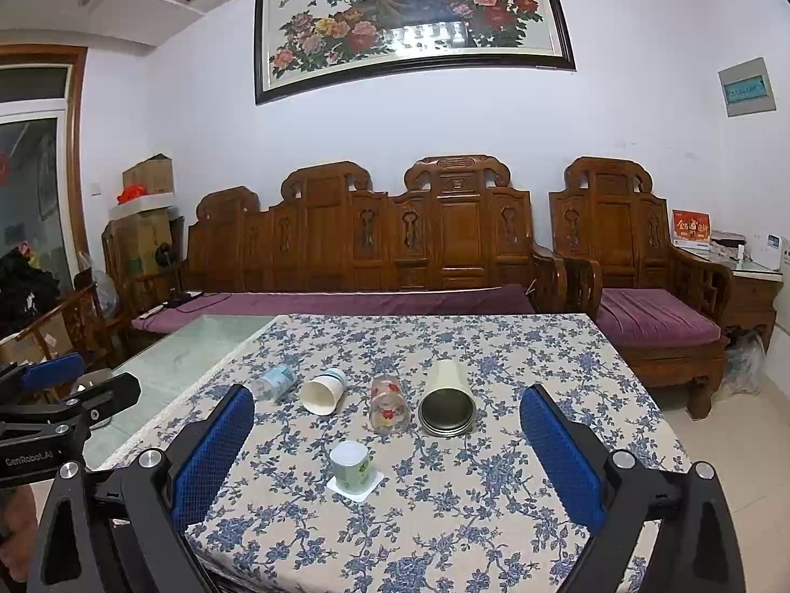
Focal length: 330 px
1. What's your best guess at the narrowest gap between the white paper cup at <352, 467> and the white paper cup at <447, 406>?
About 0.121 meters.
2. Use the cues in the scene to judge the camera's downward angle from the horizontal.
About 18 deg.
